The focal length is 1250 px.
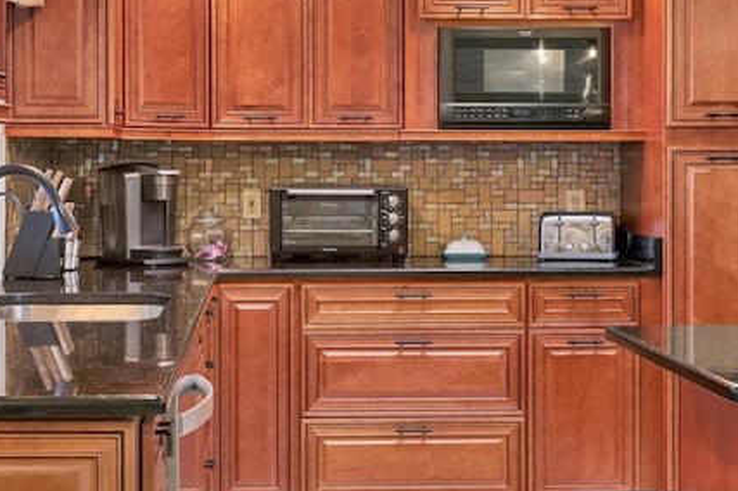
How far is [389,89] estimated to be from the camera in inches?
182

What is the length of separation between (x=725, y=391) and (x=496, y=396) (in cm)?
215

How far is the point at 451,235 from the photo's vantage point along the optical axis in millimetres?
4990

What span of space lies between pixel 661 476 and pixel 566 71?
1.49 meters

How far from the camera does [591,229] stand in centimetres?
468

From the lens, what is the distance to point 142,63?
175 inches

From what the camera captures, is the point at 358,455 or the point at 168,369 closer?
the point at 168,369

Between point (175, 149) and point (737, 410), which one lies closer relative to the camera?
point (737, 410)

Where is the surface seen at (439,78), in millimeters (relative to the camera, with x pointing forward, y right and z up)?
(4598, 262, 616)

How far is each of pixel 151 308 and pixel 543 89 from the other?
190 centimetres

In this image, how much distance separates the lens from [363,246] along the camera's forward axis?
4.66m

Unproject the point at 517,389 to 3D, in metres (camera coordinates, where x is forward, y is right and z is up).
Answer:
(4.41, 0.52, -0.50)

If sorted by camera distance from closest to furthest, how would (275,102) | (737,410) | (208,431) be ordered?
1. (737,410)
2. (208,431)
3. (275,102)

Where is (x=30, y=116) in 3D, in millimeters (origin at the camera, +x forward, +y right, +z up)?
(4227, -1163, 441)

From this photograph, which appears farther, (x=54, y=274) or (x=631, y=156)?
(x=631, y=156)

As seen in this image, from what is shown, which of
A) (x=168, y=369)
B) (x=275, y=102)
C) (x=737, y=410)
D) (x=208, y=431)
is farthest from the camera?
(x=275, y=102)

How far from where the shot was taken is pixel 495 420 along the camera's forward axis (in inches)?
173

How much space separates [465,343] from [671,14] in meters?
1.36

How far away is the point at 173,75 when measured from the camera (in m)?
4.50

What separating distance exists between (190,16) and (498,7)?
1128mm

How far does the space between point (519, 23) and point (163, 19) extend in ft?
4.29

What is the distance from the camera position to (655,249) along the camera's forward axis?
4494 mm

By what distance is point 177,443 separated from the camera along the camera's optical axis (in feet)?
7.51
